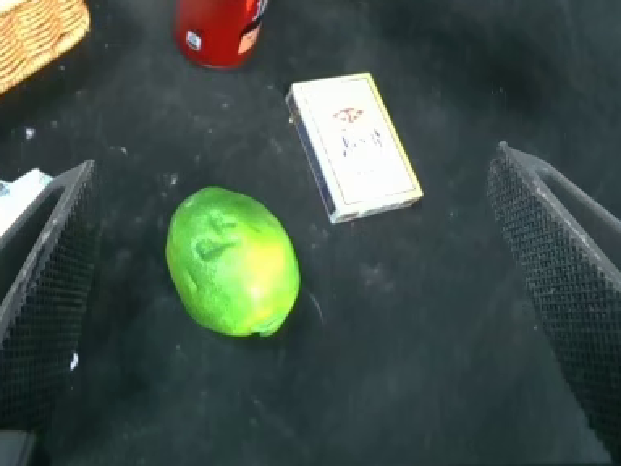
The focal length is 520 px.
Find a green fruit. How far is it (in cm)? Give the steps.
Location: (232, 262)
Endpoints: (232, 191), (232, 335)
Apparent size = 335 − 191 = 144 px
Real size ≈ 7.3 cm
Depth = focal length × real size / apparent size = 520 × 7.3 / 144 = 26.4 cm
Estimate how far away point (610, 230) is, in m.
0.090
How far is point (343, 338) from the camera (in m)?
0.307
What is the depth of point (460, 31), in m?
0.437
